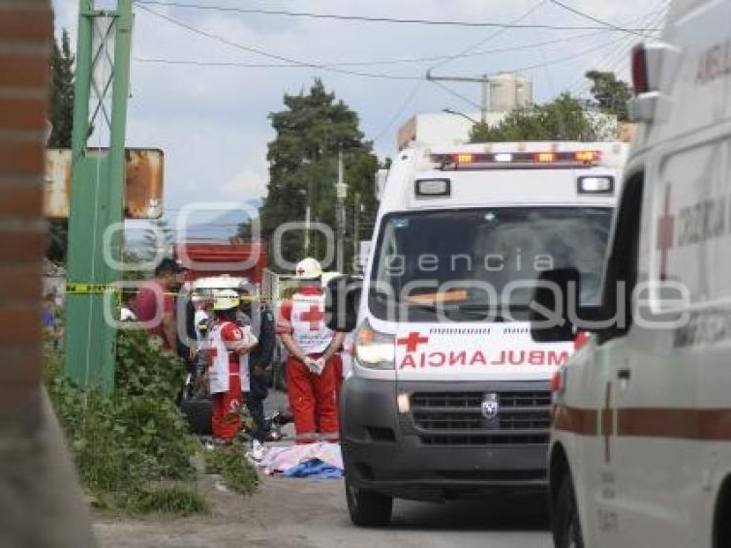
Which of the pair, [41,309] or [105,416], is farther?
[105,416]

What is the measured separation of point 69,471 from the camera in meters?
3.89

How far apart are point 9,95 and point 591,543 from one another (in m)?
4.26

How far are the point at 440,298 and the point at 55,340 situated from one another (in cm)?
693

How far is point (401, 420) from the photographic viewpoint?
35.6 feet

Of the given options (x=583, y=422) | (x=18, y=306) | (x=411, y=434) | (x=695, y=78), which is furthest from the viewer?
(x=411, y=434)

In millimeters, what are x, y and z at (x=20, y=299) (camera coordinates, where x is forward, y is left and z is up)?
(3720, 772, -57)

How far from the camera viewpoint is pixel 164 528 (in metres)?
10.8

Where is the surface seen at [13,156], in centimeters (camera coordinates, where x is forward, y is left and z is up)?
(372, 79, 26)

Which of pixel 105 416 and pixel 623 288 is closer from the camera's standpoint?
pixel 623 288

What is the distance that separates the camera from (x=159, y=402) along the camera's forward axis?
1300 centimetres

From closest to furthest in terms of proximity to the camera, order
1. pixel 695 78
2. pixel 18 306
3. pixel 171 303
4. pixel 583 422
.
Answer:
pixel 18 306 < pixel 695 78 < pixel 583 422 < pixel 171 303

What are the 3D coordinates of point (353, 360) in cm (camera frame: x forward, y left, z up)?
(1134, 8, -59)

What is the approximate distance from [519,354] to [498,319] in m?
0.38

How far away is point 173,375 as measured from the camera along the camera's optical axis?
14.3 metres

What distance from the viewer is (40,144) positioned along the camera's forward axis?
3726 mm

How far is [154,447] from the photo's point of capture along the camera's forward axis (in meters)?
12.5

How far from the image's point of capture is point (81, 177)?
14.4 metres

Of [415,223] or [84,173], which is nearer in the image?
[415,223]

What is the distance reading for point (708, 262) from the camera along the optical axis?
5.72 m

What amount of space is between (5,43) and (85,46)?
10.8m

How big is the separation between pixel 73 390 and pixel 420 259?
3.02 metres

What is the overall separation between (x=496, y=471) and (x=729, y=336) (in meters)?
5.46
